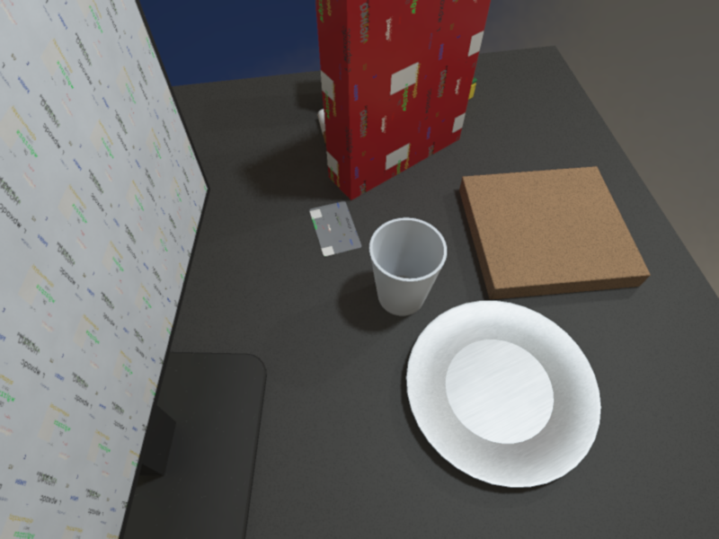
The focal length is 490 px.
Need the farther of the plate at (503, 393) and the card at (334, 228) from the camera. the card
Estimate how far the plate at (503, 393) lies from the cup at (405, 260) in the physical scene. about 0.196 m
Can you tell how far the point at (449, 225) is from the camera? about 0.695 m
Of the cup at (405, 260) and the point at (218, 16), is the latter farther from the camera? yes
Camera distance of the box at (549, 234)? about 0.651 m
